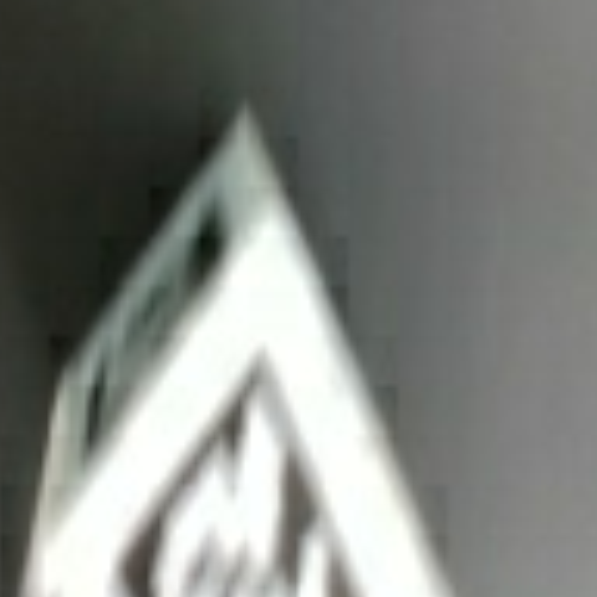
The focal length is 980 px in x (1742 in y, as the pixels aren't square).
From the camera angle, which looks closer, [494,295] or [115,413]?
[115,413]

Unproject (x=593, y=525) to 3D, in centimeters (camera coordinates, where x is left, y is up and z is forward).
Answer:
(-3.9, -1.7, 13.6)

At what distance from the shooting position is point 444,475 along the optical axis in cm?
13.2

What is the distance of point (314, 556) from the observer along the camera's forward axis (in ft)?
0.322

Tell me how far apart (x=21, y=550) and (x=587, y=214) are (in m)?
0.077

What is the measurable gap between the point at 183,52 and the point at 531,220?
1.82 inches

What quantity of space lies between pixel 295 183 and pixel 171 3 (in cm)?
2.0

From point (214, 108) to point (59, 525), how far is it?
0.131ft

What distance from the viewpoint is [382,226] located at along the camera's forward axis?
0.126 metres

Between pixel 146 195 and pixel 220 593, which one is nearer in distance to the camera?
pixel 220 593

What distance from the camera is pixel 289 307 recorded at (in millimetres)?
95

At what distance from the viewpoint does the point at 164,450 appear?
0.309 feet

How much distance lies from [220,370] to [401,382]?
0.041 m

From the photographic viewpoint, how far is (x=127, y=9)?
11.8 centimetres

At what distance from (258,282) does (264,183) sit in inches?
0.40

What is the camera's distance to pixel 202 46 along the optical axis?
0.394 ft

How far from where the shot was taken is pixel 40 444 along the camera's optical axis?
12.3cm

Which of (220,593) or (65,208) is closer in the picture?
(220,593)

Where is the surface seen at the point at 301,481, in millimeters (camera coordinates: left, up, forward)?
(0, -10, 97)

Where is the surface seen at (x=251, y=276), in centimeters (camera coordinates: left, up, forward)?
(0.4, 0.1, 9.4)

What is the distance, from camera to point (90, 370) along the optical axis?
117 mm
